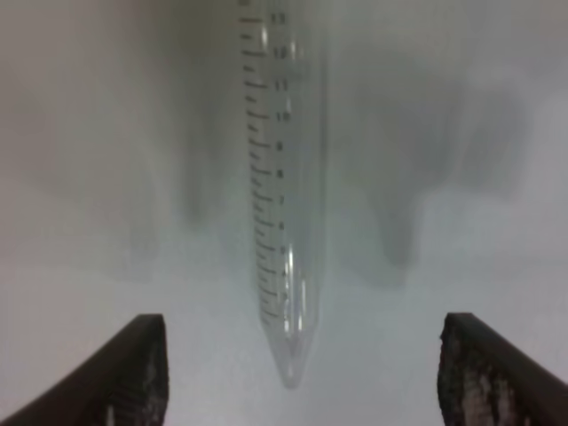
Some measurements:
whats the distance to the test tube at (286,204) from the gripper fingers 45 mm.
